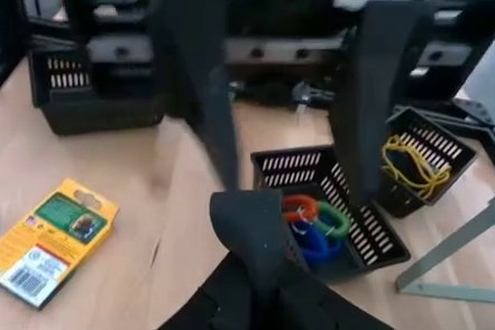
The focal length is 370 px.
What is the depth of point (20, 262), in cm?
31.2
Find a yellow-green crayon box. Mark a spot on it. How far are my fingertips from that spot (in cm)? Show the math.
Where the fingertips would meet: at (256, 260), depth ≈ 10.9 cm
Yellow-green crayon box: at (33, 258), depth ≈ 31.6 cm
Ahead = object depth - fingertip depth = 31.6 - 10.9 = 20.7 cm
Right of the fingertips ≈ -17.4 cm
Down from the fingertips ≈ 3.4 cm
Straight-line distance = √(ahead² + right² + down²) = √(20.7² + (-17.4)² + 3.4²) = 27.3 cm
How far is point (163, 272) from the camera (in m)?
0.343
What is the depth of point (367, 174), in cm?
12.0
